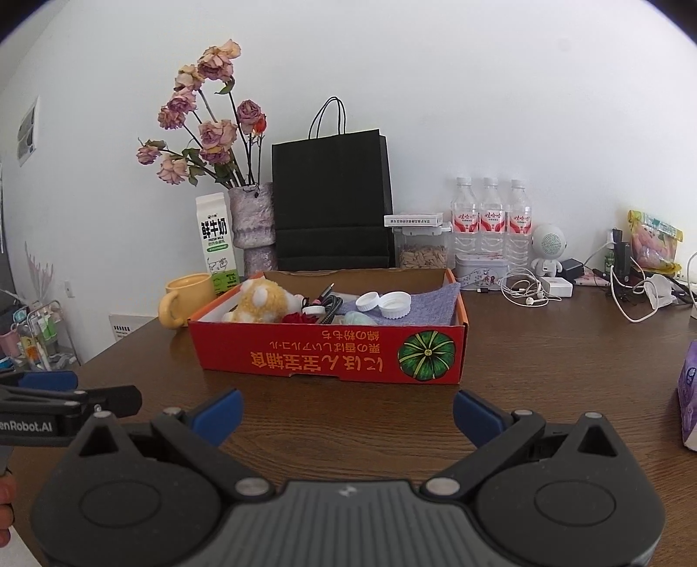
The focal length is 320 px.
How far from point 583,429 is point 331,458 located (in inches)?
8.73

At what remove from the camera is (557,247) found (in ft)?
1.965

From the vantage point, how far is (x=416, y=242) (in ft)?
2.113

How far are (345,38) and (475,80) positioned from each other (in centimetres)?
33.4

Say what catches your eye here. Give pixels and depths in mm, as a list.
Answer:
- red cardboard box (331, 358): 349 mm
- yellow plush toy (262, 301): 395 mm
- purple cloth (431, 305): 392 mm
- seed jar (423, 251): 641 mm

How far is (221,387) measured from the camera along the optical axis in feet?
1.184

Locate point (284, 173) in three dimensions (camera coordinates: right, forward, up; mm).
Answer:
(-144, 661, 312)

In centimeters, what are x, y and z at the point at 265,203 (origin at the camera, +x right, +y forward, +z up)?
(-19.1, 69.6, 25.5)

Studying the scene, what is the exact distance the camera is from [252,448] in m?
0.266

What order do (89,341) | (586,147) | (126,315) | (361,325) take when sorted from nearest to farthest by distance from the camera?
(361,325), (586,147), (126,315), (89,341)

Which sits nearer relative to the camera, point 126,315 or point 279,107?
point 279,107

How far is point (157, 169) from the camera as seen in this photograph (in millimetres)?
848

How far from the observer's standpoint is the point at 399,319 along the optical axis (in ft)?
1.276

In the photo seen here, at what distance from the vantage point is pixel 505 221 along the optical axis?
63.7cm

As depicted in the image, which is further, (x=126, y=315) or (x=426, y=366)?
(x=126, y=315)

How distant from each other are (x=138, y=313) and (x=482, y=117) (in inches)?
52.43

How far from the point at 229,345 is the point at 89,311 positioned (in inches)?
55.74

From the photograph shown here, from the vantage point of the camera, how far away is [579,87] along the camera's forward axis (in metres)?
0.483
